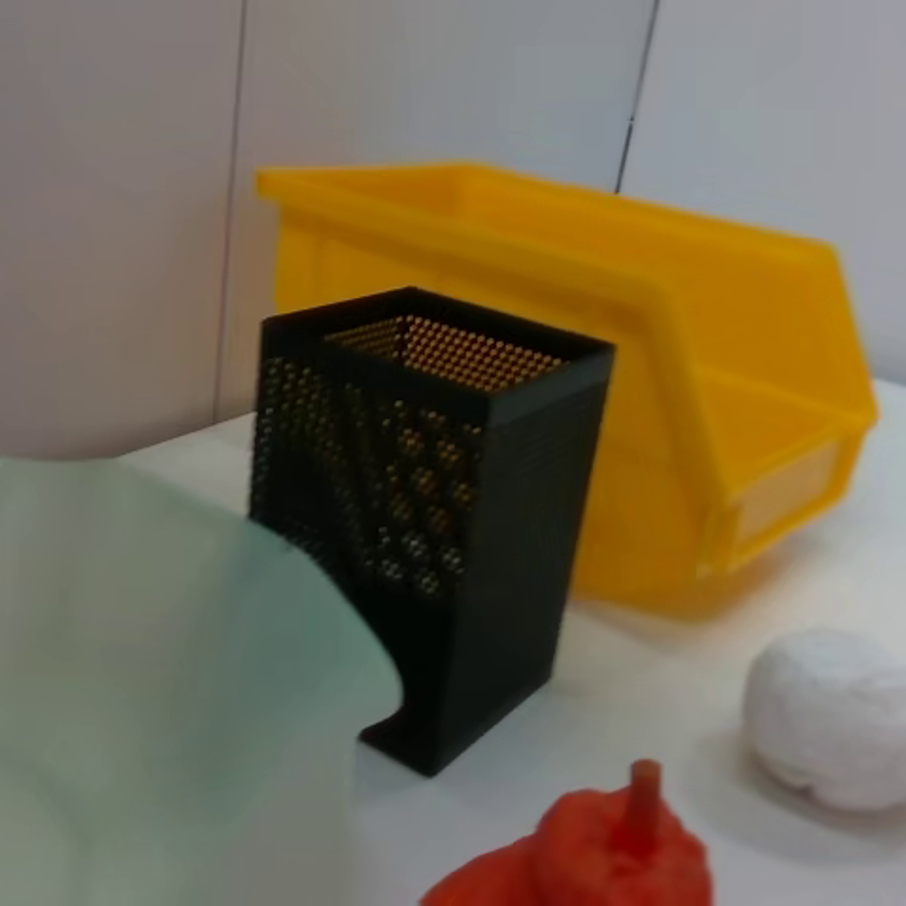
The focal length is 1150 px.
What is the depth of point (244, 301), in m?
0.526
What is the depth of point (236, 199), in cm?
50.0
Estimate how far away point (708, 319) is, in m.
0.483
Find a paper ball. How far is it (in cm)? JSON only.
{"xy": [850, 718], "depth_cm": 30.3}
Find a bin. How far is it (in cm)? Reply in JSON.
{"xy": [633, 378], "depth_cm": 37.0}
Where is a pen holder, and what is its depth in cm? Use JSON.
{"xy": [425, 512], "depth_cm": 28.4}
